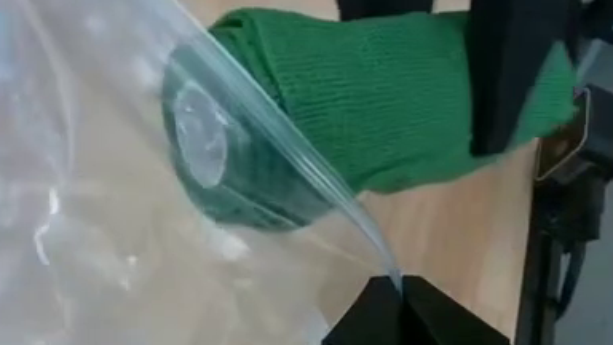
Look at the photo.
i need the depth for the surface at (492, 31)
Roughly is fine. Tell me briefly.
The surface at (492, 31) is at a depth of 11 cm.
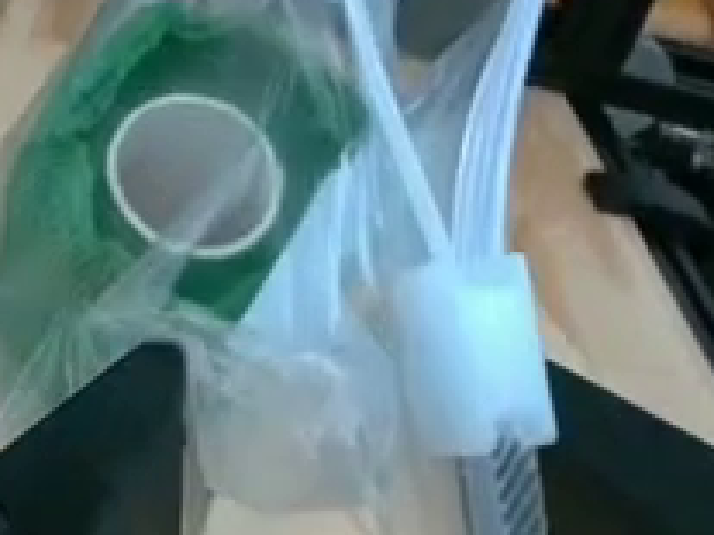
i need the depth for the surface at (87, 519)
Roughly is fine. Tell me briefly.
The surface at (87, 519) is at a depth of 7 cm.
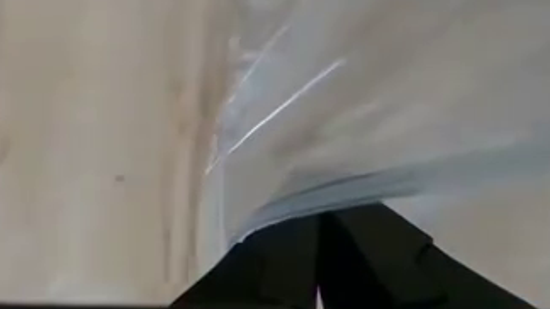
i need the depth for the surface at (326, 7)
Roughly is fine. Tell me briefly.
The surface at (326, 7) is at a depth of 18 cm.
